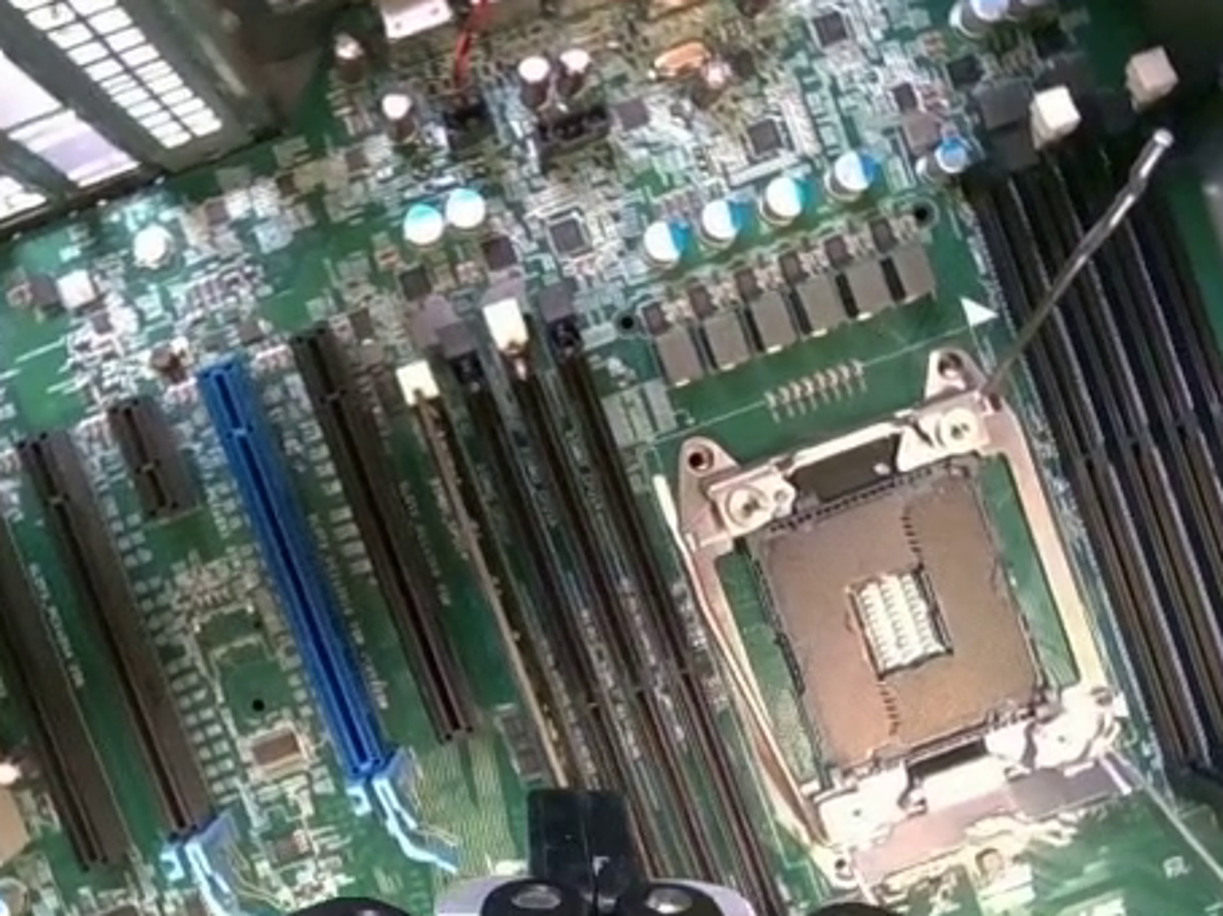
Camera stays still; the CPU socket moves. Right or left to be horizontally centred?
Left.
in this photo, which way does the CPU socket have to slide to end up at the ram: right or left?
Left.
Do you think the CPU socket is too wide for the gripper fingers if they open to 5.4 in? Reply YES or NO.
NO.
